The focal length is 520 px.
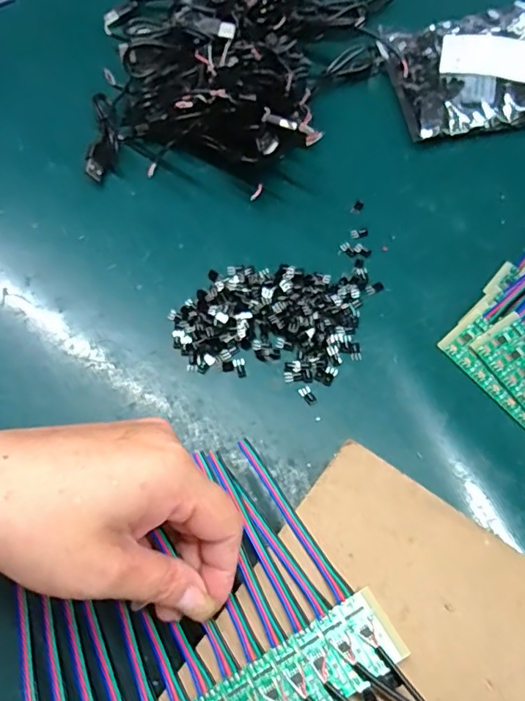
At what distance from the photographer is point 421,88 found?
433 mm

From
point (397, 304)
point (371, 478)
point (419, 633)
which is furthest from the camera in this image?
point (397, 304)

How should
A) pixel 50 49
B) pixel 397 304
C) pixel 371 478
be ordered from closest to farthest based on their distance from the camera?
1. pixel 371 478
2. pixel 397 304
3. pixel 50 49

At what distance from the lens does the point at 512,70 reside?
425 millimetres

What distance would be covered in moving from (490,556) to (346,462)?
0.081 metres

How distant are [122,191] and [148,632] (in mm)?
309

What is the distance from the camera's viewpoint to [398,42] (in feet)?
1.511

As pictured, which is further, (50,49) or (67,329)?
(50,49)

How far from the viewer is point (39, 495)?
181 mm

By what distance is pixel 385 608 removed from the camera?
23.0 cm

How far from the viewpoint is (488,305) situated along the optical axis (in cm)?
33.1

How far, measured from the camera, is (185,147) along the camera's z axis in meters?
0.414

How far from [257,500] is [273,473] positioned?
0.018m

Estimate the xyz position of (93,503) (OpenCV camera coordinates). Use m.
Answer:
(-0.061, 0.055, 0.185)

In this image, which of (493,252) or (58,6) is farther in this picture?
(58,6)

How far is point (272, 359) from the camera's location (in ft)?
1.098

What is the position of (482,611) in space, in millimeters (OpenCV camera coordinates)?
(102, 121, 229)

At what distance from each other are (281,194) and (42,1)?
32.6cm

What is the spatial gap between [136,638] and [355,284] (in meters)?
0.251

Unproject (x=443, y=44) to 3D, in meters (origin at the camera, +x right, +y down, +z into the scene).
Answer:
(0.149, -0.249, 0.446)

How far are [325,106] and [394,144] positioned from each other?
0.251 ft

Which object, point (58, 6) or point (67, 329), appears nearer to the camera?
point (67, 329)

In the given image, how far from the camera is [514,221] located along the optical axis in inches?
15.09
